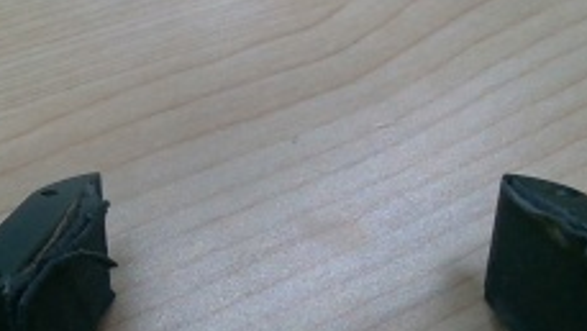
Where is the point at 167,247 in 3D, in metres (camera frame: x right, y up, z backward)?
(-0.025, -0.016, -0.109)

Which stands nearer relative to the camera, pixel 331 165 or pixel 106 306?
pixel 106 306

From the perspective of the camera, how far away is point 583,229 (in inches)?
3.12

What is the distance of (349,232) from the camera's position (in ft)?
0.374

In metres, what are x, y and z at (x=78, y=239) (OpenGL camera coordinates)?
(-0.029, -0.010, -0.073)

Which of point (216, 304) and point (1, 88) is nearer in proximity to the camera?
point (216, 304)

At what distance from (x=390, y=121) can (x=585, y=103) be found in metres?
0.046

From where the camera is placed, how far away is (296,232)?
11.3 cm

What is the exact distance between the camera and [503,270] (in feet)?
0.297

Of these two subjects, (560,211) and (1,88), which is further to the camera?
(1,88)

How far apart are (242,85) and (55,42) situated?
0.048 meters

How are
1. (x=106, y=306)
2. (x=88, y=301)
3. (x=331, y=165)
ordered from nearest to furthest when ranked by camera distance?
(x=88, y=301) → (x=106, y=306) → (x=331, y=165)

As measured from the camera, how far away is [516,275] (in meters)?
0.089

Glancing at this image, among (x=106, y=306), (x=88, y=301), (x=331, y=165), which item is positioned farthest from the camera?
(x=331, y=165)

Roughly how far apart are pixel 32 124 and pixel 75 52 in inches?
0.87

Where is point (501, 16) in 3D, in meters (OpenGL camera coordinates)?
(0.052, 0.037, -0.148)

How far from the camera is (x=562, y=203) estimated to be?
86mm

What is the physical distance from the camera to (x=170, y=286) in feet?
0.344

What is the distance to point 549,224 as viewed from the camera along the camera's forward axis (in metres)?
0.083

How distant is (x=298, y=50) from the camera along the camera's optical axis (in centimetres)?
13.8

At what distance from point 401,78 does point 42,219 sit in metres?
0.091

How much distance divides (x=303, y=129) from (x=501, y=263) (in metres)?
0.052

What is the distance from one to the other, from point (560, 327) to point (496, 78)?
0.236 feet
